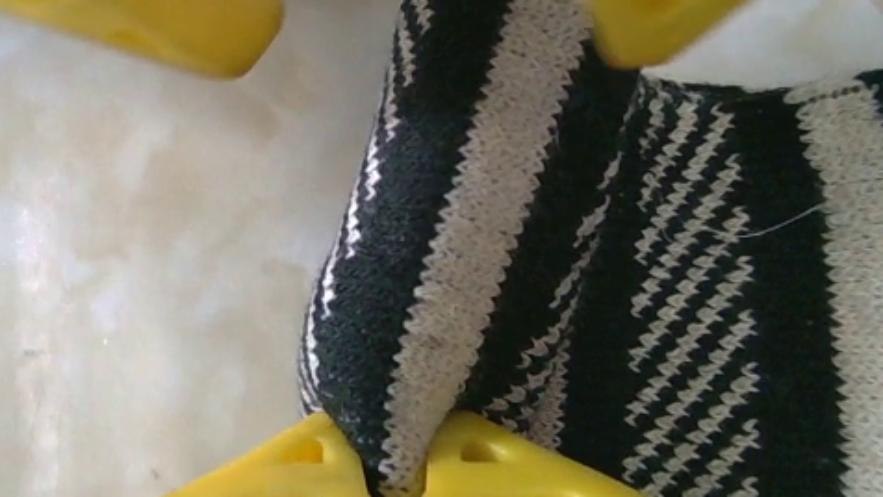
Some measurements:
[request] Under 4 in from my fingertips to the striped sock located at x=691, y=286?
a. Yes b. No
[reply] a
